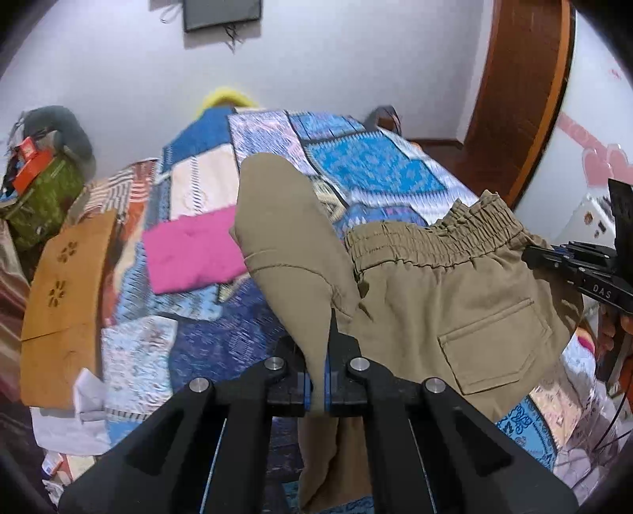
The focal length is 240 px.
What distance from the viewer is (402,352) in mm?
142

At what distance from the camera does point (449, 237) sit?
0.208m

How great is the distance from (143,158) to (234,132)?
1.050m

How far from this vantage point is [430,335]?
0.483 ft

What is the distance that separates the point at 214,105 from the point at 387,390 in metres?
1.494

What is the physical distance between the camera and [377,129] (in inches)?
23.96

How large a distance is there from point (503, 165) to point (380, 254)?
7.242ft

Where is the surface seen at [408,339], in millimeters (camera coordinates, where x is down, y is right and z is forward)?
(56, 60, 146)

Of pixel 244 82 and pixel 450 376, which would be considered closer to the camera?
pixel 450 376

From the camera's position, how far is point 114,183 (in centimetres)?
61.4

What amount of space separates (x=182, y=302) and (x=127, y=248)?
253mm

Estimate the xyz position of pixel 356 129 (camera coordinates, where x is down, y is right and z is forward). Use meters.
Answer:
(-0.352, 0.107, 0.610)

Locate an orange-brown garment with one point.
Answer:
(67, 300)

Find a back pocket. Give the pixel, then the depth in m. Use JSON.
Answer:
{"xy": [494, 344], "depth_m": 0.135}

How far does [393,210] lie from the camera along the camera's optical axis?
37.3 cm

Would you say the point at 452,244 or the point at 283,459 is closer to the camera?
the point at 283,459

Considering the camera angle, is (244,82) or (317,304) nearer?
(317,304)

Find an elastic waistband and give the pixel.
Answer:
(435, 237)

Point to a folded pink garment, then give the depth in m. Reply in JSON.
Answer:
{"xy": [194, 253], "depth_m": 0.371}

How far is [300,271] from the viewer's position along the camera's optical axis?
0.108 m

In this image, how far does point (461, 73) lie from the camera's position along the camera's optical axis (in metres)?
1.395
